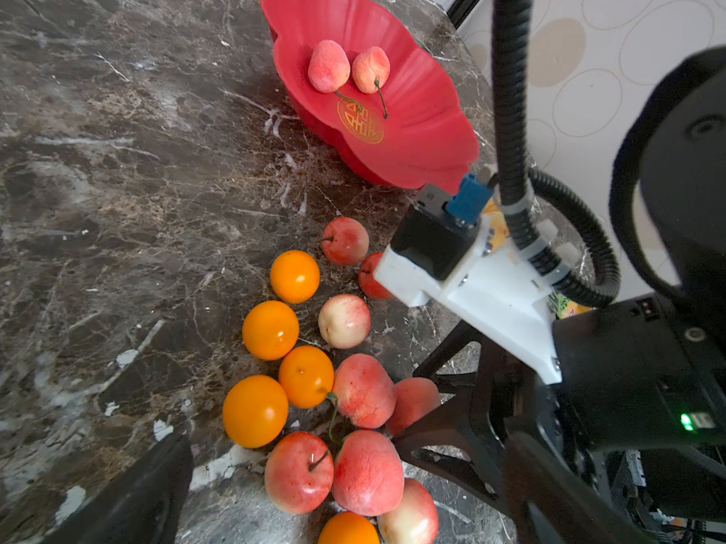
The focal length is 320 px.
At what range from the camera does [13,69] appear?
0.578 feet

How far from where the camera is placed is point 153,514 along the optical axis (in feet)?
0.25

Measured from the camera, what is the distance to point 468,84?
0.58m

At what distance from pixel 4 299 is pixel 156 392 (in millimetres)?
78

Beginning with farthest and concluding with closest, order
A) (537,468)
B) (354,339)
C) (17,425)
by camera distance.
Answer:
(354,339) > (17,425) > (537,468)

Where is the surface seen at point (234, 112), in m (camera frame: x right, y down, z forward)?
(-0.107, -0.124, 0.258)

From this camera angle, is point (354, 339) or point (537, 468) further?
point (354, 339)

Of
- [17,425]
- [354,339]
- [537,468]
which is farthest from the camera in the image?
[354,339]

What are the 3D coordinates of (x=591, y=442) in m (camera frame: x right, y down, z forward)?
(0.098, 0.069, 0.143)

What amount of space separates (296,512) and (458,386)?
0.13 meters

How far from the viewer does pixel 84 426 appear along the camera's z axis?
0.456 ft

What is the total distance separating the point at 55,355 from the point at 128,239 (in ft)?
0.22

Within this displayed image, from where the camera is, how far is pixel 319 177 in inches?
11.17

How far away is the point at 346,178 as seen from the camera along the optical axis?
0.995ft

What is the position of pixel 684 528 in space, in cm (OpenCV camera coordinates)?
(34.6, 26.0, 36.3)

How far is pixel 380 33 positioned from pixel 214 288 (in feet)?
1.13

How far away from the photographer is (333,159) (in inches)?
11.96

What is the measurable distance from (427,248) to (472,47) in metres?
0.77

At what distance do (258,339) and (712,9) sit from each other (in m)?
0.74

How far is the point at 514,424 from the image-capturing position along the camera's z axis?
0.13 metres

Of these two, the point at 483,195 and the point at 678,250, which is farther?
the point at 483,195

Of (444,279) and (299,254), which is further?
(299,254)

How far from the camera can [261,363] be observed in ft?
0.64
